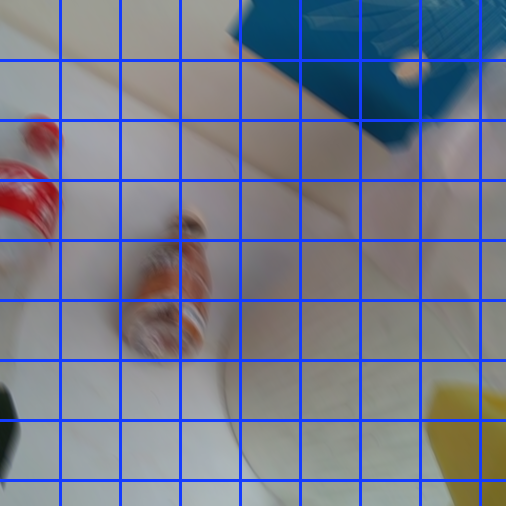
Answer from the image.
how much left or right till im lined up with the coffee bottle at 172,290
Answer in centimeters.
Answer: Laterally, the coffee bottle at 172,290 lies away from the gripper tips by 3.4 centimeters left.
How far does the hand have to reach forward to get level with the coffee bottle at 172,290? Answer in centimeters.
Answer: Only counting the approach direction, the coffee bottle at 172,290 is forward of the fingertip plane by 20.7 centimeters.
